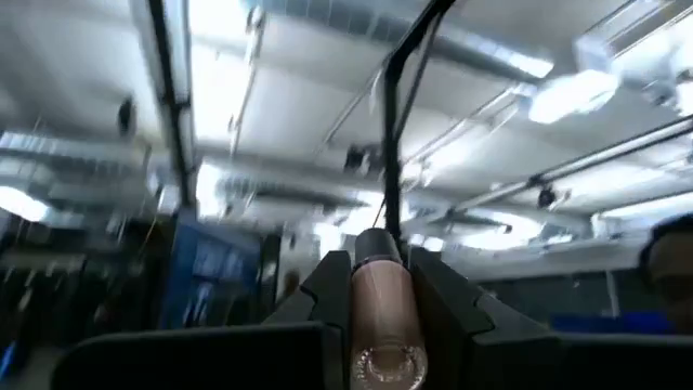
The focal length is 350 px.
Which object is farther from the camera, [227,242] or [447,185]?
[447,185]

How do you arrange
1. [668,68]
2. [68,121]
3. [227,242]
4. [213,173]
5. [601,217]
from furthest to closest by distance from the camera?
[601,217]
[213,173]
[68,121]
[668,68]
[227,242]

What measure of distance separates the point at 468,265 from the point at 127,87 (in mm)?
4708

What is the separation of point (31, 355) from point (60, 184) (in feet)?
6.075

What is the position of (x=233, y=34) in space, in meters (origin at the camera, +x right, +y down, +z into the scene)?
(-0.749, -1.062, 2.252)

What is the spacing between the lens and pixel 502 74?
6.999ft

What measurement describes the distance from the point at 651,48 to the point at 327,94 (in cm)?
218.8

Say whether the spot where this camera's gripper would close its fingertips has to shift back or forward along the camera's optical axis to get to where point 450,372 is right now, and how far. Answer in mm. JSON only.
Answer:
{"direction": "back", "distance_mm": 42}

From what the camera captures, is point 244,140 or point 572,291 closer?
point 244,140

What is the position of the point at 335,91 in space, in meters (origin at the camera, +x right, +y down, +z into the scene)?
(-0.110, -0.826, 2.706)

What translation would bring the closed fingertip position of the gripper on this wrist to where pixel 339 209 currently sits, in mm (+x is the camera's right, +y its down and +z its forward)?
(-135, 119, 4346)

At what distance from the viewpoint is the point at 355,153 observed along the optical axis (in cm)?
346.0

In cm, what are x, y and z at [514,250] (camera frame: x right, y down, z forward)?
(240.2, 75.6, 507.1)

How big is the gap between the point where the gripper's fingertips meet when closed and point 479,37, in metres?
2.194

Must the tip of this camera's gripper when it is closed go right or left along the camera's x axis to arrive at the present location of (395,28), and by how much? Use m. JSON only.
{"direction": "right", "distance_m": 0.246}

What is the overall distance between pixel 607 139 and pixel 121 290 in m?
5.389

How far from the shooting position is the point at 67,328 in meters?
3.885

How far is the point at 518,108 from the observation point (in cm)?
284.9

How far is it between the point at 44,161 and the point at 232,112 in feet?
7.097

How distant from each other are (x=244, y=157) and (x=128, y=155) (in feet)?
3.620

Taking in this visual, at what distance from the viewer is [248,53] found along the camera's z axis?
239.5cm

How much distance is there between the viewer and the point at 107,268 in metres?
4.123

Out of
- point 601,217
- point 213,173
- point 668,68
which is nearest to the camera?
point 668,68

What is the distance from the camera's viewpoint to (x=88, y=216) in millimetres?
4175

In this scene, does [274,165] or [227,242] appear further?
[274,165]

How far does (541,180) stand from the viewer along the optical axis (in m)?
3.791

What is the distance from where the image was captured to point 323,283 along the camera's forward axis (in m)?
0.078
